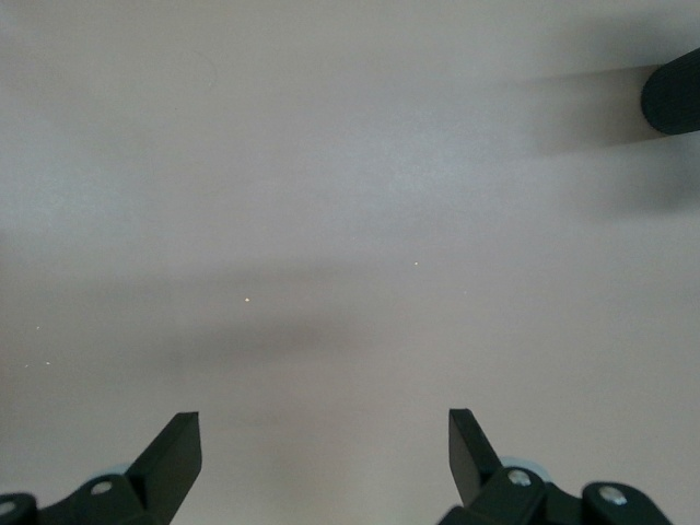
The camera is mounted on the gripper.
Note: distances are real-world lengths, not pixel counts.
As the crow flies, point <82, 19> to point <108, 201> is 24 cm.
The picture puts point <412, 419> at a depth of 63 cm.
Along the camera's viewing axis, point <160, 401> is 63 cm out.
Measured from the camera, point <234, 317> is 61 cm away.
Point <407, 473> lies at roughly 64 cm from the camera.
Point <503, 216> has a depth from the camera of 59 cm.
